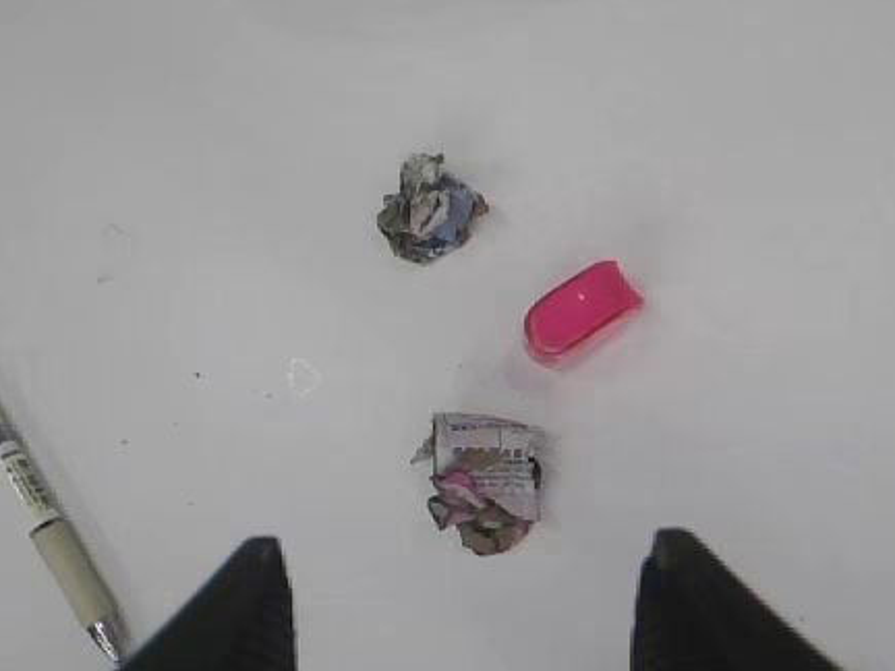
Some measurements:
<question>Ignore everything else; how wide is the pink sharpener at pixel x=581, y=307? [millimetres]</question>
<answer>20</answer>
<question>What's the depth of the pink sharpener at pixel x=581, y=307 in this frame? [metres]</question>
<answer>0.311</answer>
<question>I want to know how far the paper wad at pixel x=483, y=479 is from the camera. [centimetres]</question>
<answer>31.4</answer>
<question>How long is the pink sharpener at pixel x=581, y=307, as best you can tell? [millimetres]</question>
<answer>39</answer>
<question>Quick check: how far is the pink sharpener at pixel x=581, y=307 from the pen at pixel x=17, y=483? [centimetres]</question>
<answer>20.9</answer>
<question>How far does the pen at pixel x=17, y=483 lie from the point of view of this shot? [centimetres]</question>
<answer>36.2</answer>
